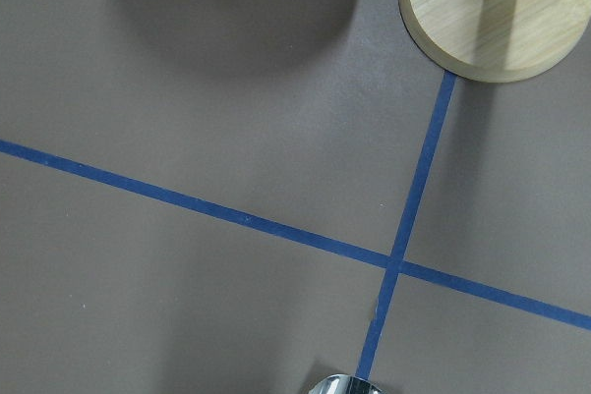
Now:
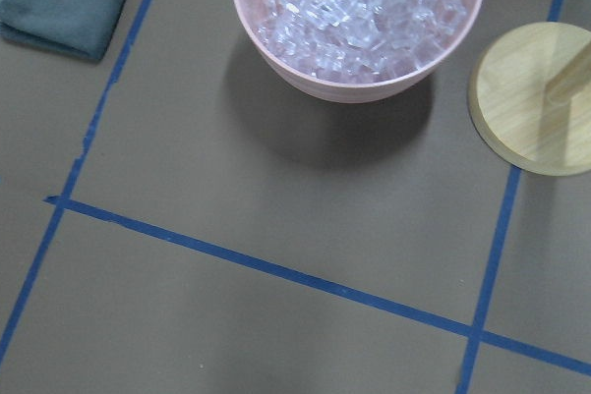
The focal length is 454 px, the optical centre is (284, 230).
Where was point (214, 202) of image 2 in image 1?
[99, 118]
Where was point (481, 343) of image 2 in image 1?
[400, 275]
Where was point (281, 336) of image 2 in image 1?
[176, 270]
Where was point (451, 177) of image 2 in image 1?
[375, 85]
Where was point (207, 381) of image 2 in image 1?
[94, 321]
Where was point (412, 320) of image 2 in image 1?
[324, 251]
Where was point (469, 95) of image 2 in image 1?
out of view
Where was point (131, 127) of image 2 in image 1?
[1, 29]
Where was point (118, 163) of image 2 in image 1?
out of view
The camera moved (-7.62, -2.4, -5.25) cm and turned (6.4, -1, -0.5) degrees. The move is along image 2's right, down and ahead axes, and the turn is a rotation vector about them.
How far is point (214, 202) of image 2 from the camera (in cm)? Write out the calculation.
Match in image 1: (99, 118)
Lens distortion: small
Corrected for the turn = (99, 118) rotated by (-6.4, 1, 0.5) degrees = (113, 170)
Shift in x = 113 - 214 = -101 px
Pixels from centre = 113 - 284 = -171 px
Depth = (focal length * move right - pixels from centre * move ahead) / shift = (454 * (-7.62) - (-171) * (-5.25)) / (-101) = (-3459.48 - 897.75) / (-101) = -4357.23 / (-101) = 43.1 cm
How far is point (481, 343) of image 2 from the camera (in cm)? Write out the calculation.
Match in image 1: (400, 275)
Lens distortion: small
Corrected for the turn = (400, 275) rotated by (-6.4, 1, 0.5) degrees = (410, 328)
Shift in x = 410 - 481 = -71 px
Pixels from centre = 410 - 284 = 126 px
Depth = (focal length * move right - pixels from centre * move ahead) / shift = (454 * (-7.62) - 126 * (-5.25)) / (-71) = (-3459.48 - (-661.5)) / (-71) = -2797.98 / (-71) = 39.4 cm
